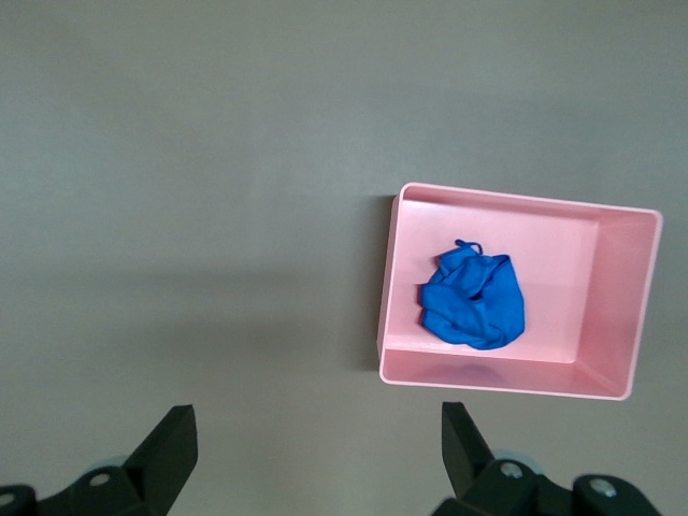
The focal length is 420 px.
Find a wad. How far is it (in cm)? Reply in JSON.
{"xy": [473, 302], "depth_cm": 57.4}
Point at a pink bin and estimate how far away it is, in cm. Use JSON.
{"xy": [624, 312], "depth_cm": 53.9}
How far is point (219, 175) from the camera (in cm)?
56.1
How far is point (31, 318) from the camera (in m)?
0.570
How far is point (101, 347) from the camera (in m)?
0.580
